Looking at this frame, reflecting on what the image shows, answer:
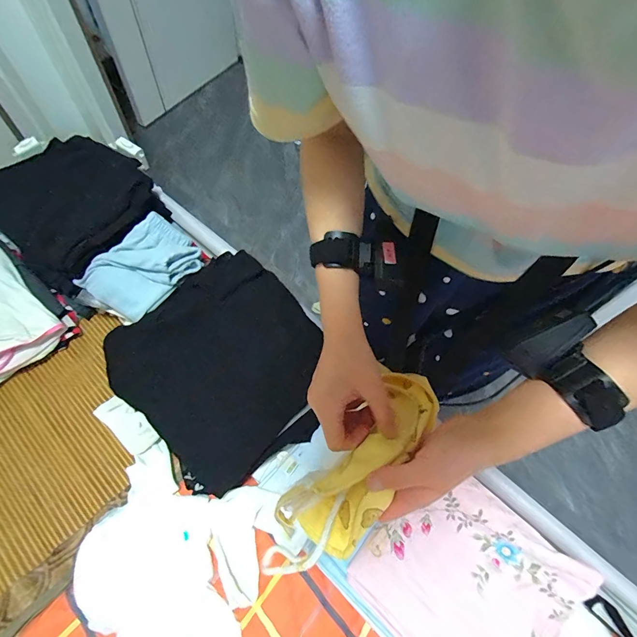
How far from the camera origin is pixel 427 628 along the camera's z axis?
502 mm

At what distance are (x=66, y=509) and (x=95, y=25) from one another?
82.64 inches

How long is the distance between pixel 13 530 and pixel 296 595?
17.92 inches

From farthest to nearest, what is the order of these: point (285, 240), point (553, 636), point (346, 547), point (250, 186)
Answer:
point (250, 186), point (285, 240), point (553, 636), point (346, 547)

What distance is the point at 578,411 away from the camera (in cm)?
28.5

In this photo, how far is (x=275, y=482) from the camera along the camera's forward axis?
598 mm

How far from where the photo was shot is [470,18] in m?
0.163

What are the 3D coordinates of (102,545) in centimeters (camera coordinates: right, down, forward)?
(-32.9, 34.6, 54.6)

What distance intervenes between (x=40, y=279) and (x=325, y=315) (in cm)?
69.5

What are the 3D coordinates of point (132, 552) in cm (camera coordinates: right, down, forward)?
(-28.2, 35.5, 54.4)

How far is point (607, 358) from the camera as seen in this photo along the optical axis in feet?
0.932

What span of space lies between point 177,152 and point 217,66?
0.762 metres

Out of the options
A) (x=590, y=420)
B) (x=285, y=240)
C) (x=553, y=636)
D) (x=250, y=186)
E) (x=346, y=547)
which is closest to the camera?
(x=590, y=420)

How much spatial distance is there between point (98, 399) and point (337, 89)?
0.678 meters

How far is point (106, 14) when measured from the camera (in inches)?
63.08

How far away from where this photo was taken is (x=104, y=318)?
78.2 centimetres

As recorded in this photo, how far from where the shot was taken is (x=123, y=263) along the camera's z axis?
681 millimetres

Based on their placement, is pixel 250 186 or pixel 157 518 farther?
pixel 250 186

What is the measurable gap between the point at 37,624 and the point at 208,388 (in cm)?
39.4

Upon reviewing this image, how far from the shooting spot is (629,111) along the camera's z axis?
5.89 inches

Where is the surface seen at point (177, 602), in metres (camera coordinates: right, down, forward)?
(-0.207, 0.417, 0.526)

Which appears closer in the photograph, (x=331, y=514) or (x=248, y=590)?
(x=331, y=514)

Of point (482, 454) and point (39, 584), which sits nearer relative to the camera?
point (482, 454)
